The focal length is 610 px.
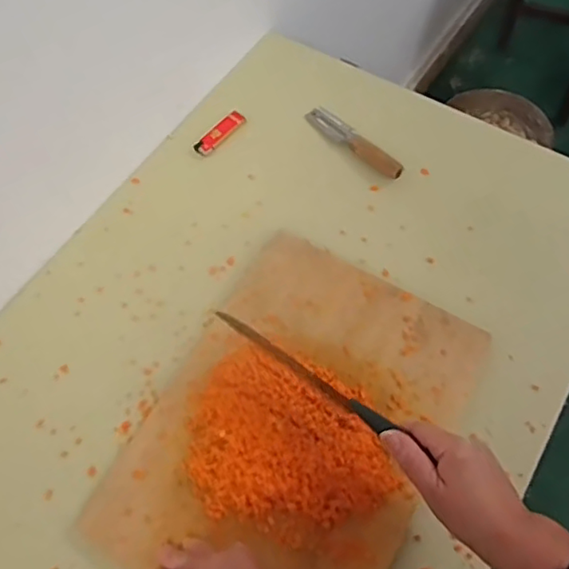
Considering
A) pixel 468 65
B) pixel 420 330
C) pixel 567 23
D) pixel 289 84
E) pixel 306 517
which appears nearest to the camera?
pixel 306 517

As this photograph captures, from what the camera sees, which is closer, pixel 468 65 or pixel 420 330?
pixel 420 330

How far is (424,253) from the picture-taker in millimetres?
719

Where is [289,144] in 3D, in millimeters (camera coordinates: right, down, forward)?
(7, -190, 797)

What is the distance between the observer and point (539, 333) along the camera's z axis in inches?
26.45

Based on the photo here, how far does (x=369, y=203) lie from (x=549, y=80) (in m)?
1.198

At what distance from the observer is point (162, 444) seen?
64.8 centimetres

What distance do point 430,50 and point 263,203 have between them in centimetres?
98.9

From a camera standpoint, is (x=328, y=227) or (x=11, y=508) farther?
(x=328, y=227)

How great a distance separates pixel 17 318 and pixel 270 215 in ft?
1.045

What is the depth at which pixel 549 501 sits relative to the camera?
1.272m

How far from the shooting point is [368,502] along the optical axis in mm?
597

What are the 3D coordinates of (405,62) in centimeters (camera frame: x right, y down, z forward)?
(31.4, -58.1, 151.1)

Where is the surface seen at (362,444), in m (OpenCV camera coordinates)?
(0.076, 0.150, 0.613)

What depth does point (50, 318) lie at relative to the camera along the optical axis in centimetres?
72.2

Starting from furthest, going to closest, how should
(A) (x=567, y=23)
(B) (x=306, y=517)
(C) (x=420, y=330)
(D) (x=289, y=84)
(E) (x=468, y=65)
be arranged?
(E) (x=468, y=65) → (A) (x=567, y=23) → (D) (x=289, y=84) → (C) (x=420, y=330) → (B) (x=306, y=517)

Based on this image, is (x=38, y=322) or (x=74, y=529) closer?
(x=74, y=529)

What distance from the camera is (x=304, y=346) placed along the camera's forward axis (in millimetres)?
670

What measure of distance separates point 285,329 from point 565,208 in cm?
37.6

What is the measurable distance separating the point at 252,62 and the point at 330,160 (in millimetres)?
209

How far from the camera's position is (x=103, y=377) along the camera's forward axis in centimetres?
69.5

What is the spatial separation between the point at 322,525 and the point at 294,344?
0.176 m

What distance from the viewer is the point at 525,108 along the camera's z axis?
60.45 inches
